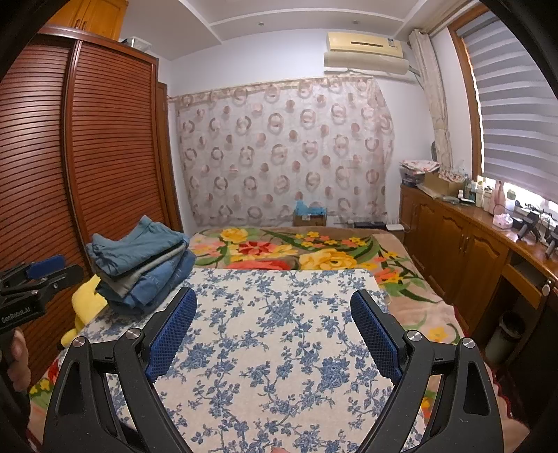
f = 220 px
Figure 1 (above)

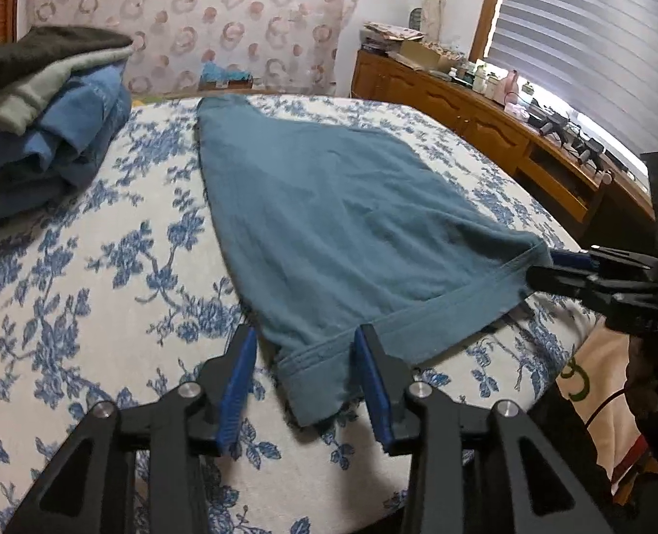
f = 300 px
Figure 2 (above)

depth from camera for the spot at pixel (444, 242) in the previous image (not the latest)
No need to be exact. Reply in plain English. I'd say 1.2 meters.
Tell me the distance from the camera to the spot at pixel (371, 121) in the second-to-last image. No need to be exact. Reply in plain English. 1.8 meters, roughly.
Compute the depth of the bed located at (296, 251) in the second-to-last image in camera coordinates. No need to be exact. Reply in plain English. Close to 1.3 meters.
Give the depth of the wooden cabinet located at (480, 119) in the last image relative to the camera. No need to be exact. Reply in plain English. About 1.2 meters.
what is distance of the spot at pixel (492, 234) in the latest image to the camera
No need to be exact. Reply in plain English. I'd estimate 0.2 meters.
